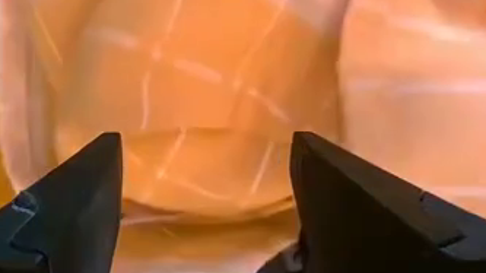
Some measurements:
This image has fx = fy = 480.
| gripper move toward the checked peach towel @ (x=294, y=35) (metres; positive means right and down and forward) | 0.029, -0.014, 0.057 |
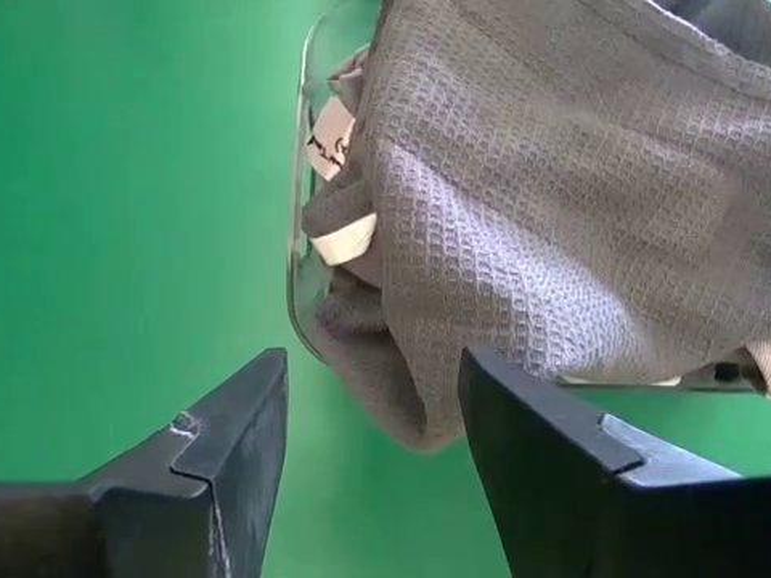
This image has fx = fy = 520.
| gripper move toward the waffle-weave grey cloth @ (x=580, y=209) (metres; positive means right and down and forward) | 0.074, -0.018, 0.085 |
